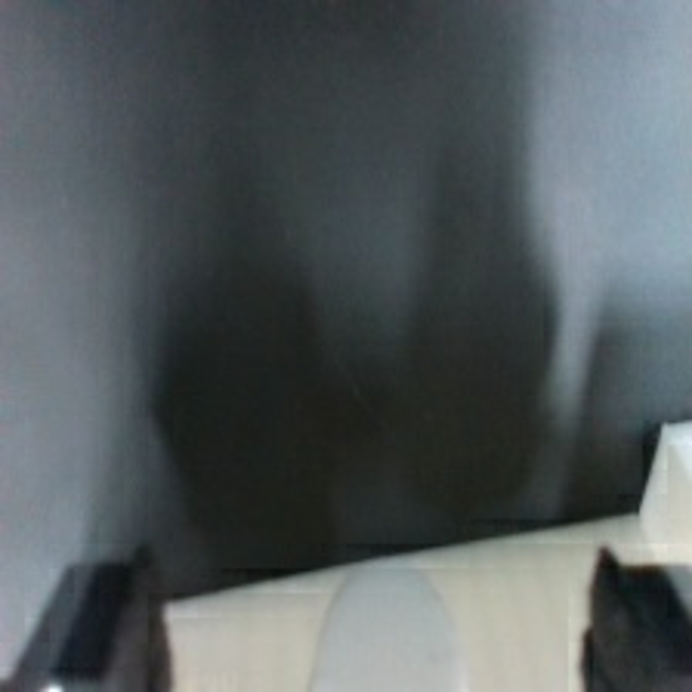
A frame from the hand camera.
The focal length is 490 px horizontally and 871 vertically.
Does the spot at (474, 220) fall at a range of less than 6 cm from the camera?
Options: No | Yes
No
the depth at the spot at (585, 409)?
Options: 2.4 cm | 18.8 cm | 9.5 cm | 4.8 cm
9.5 cm
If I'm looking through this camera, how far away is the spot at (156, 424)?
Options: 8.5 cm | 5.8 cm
8.5 cm
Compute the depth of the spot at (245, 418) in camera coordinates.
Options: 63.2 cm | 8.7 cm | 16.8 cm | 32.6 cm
8.7 cm
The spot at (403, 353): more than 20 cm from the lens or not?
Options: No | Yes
No
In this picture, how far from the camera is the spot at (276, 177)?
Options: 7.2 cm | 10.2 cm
7.2 cm
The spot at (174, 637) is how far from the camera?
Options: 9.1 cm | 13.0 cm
9.1 cm
